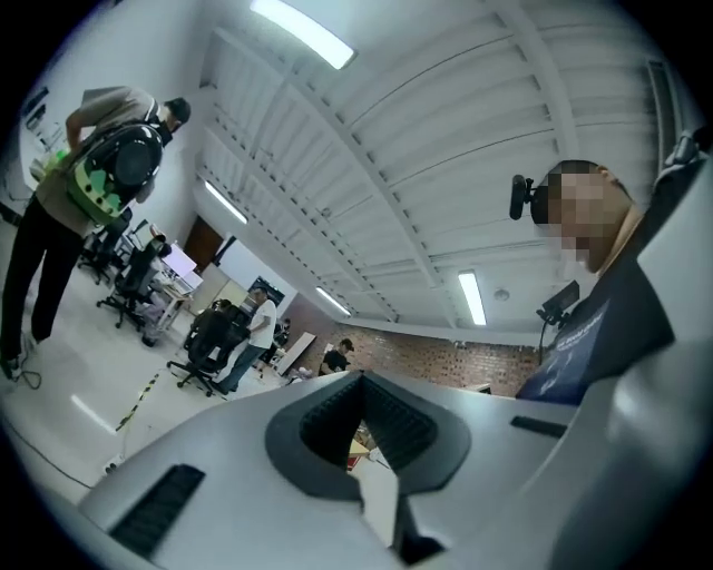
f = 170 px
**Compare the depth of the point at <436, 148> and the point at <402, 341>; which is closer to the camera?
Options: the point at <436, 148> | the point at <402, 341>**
the point at <436, 148>

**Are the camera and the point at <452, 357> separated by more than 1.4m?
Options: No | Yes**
Yes

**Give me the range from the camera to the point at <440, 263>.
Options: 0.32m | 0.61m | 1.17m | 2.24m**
2.24m

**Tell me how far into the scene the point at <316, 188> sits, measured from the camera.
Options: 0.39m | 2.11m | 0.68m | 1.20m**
2.11m

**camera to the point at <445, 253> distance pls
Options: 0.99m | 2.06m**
2.06m

